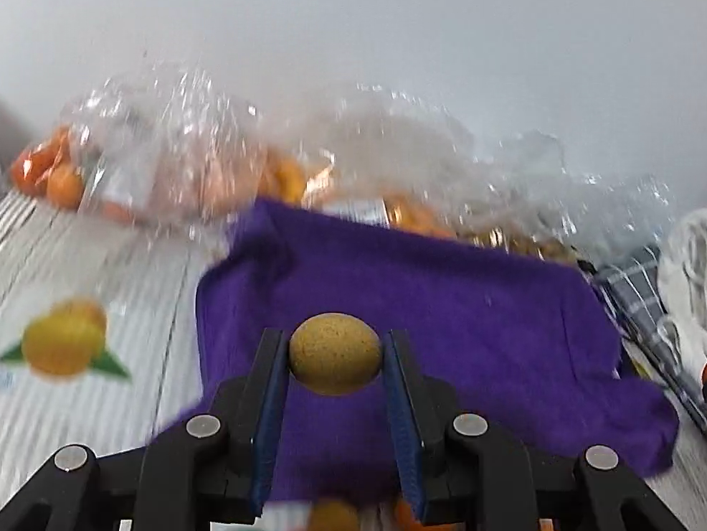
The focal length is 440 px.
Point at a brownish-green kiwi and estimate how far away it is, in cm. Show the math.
Location: (335, 353)
Opposite edges: (335, 313), (335, 395)
Span in the image = 395 - 313 = 82 px
Real span ≈ 2.2 cm
Depth = focal length × real span / span in the image = 440 × 2.2 / 82 = 11.8 cm
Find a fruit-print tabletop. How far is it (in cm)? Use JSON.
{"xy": [5, 292], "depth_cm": 23.8}
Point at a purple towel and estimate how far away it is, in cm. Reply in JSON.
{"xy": [457, 328], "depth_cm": 33.8}
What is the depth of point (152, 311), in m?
0.272
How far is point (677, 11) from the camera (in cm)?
37.2
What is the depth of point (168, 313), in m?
0.275
